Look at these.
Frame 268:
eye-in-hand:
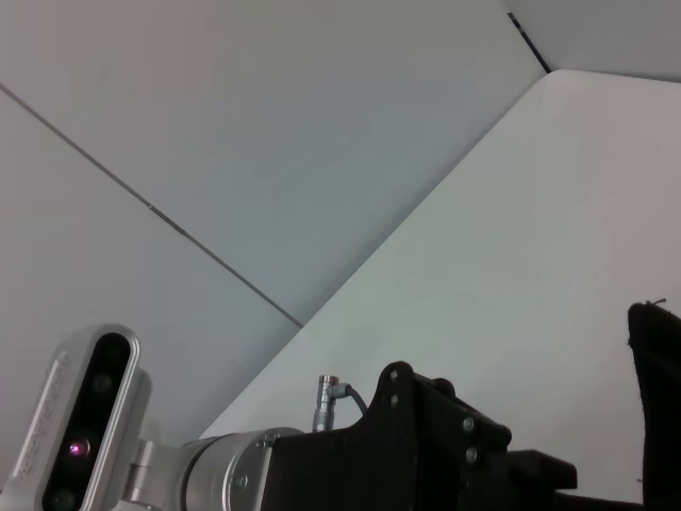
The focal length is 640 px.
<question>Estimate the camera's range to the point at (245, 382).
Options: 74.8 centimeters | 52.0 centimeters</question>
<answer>74.8 centimeters</answer>
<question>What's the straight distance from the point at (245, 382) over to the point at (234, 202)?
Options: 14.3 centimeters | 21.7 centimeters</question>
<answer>21.7 centimeters</answer>
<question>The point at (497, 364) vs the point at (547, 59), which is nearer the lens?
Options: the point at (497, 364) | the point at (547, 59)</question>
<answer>the point at (497, 364)</answer>
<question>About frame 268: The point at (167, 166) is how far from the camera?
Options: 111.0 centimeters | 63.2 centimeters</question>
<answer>63.2 centimeters</answer>
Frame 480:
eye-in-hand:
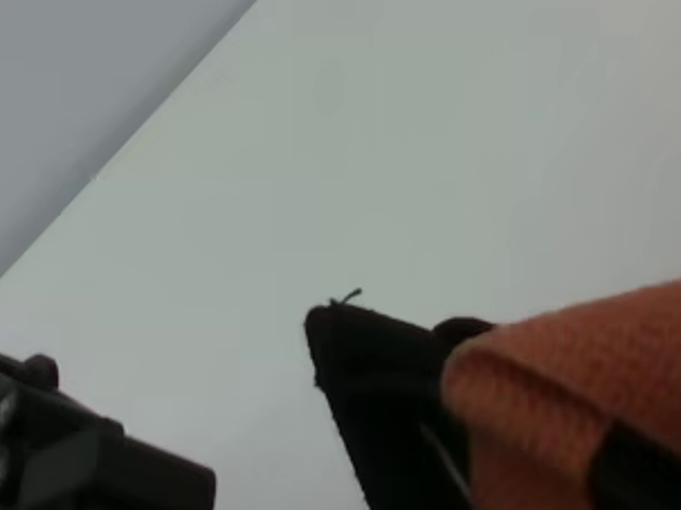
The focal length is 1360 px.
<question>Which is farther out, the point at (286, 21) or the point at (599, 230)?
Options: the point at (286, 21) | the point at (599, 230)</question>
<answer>the point at (286, 21)</answer>
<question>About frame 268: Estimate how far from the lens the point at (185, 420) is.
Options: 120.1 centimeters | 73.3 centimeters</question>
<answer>73.3 centimeters</answer>
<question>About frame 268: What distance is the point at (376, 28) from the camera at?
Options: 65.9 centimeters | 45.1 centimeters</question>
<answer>65.9 centimeters</answer>
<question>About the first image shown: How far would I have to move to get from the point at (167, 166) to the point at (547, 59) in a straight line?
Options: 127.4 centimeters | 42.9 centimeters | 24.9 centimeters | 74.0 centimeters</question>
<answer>42.9 centimeters</answer>
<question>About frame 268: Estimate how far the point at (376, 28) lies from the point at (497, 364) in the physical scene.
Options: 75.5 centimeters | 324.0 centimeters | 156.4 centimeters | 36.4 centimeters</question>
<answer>36.4 centimeters</answer>
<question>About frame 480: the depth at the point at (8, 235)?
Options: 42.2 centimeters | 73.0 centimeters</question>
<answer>73.0 centimeters</answer>
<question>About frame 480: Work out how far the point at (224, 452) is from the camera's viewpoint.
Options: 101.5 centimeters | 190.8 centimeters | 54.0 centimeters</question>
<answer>54.0 centimeters</answer>
